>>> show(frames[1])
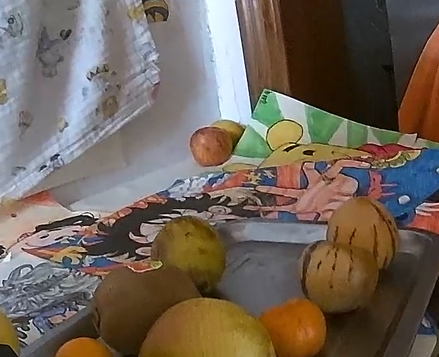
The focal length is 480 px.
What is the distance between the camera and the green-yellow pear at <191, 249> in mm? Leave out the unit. 311
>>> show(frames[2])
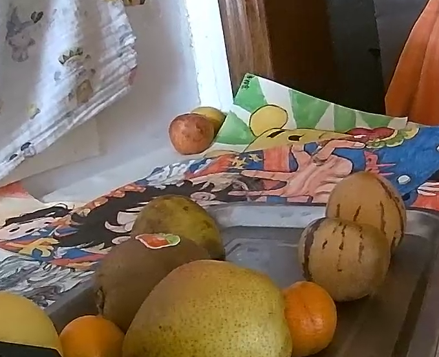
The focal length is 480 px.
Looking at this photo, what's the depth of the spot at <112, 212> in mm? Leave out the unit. 471
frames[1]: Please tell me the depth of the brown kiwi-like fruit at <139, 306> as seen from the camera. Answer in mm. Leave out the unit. 246
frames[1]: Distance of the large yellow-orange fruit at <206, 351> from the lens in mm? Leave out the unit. 187
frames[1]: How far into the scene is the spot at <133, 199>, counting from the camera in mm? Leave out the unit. 613
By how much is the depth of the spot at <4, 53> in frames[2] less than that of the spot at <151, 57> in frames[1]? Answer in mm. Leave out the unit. 180
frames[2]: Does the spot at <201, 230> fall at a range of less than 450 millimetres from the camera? yes
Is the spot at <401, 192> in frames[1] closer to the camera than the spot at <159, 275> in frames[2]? no
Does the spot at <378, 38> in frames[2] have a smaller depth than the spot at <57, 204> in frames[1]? no
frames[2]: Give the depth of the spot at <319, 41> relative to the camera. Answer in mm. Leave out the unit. 846
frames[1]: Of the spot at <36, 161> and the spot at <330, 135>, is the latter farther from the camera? yes
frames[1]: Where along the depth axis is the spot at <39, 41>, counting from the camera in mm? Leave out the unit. 567
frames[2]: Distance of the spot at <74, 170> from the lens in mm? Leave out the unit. 619
